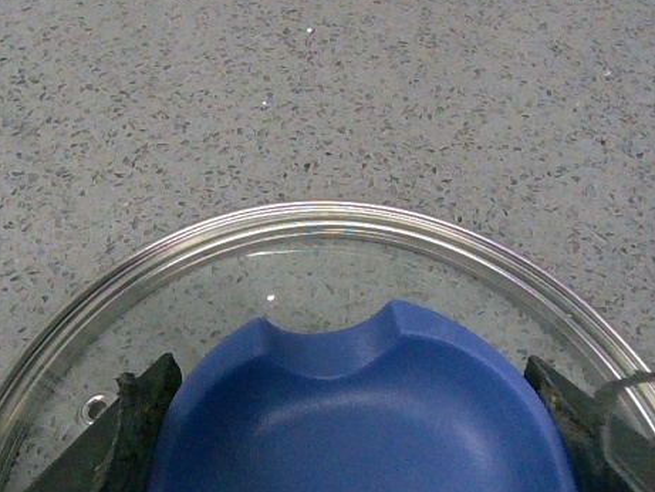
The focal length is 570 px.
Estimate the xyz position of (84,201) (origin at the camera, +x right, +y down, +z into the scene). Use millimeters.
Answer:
(-76, -14, 173)

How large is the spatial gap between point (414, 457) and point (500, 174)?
0.129m

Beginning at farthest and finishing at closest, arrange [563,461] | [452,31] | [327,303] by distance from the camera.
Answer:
[452,31], [327,303], [563,461]

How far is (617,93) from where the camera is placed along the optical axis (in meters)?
0.223

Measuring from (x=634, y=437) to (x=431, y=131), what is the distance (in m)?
0.140

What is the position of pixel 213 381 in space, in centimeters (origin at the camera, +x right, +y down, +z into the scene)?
(-1.7, 2.0, 8.2)

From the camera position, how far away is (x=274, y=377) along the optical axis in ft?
0.284

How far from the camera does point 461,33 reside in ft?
0.776

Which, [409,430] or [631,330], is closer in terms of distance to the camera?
[409,430]

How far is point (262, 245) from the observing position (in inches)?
6.48

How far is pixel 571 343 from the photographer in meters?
0.153

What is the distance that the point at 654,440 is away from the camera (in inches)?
5.35

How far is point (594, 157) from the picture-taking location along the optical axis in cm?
20.2

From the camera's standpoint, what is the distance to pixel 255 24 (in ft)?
0.751

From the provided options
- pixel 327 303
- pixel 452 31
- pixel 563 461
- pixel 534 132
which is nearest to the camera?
pixel 563 461

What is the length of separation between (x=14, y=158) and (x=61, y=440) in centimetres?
9.8

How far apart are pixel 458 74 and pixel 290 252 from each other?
106 mm

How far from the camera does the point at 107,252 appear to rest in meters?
0.162

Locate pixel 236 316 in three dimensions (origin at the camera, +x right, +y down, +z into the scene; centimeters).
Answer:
(-2.5, 1.9, 15.3)

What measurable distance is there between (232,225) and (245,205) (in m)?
0.016

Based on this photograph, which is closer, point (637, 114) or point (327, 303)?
point (327, 303)

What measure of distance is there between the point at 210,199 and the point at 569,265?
0.110m
